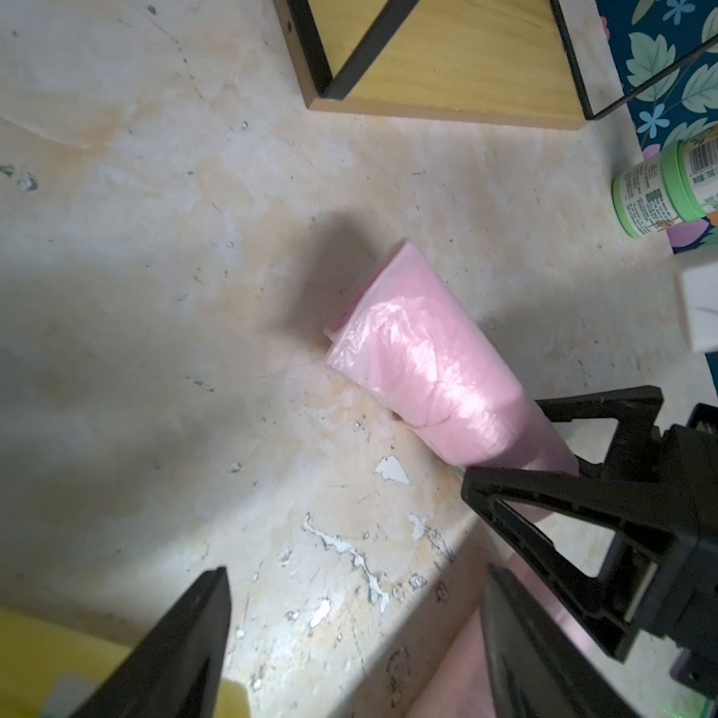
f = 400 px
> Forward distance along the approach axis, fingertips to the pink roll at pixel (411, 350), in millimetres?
Approximately 74 millimetres
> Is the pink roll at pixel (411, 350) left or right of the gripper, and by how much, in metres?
0.018 metres to the right
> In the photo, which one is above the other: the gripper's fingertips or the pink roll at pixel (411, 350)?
The pink roll at pixel (411, 350)
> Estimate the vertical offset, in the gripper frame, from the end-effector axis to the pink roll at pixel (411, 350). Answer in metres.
0.024 metres up
